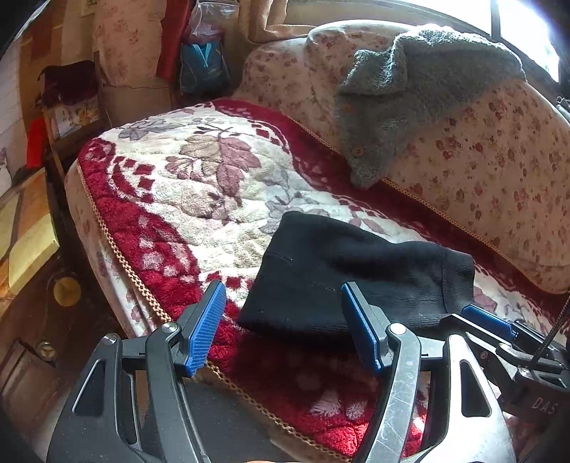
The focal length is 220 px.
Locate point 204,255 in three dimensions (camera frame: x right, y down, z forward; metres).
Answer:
(-0.105, 0.030, 0.284)

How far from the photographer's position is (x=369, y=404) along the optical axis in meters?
0.146

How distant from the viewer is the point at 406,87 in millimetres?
369

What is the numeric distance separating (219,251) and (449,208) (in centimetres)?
48.6

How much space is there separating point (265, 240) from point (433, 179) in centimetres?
40.4

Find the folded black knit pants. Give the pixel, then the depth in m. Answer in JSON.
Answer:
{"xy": [356, 275], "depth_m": 0.207}

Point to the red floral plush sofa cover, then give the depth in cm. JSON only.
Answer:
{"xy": [171, 199], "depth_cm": 28.2}

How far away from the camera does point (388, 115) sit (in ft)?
1.313

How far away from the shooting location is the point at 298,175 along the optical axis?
0.460 m

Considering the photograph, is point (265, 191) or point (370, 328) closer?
point (370, 328)

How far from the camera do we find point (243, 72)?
2.015 ft

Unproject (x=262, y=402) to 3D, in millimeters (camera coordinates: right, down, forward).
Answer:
(-18, 159, 160)

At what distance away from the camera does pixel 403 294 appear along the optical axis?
0.187m

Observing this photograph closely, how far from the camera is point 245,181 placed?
374 millimetres

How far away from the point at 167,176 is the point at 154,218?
2.81 inches

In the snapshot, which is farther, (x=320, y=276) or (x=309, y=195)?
(x=309, y=195)

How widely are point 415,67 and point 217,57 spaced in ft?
2.254

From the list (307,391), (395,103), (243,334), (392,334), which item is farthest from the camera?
(395,103)

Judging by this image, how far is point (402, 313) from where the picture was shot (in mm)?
166
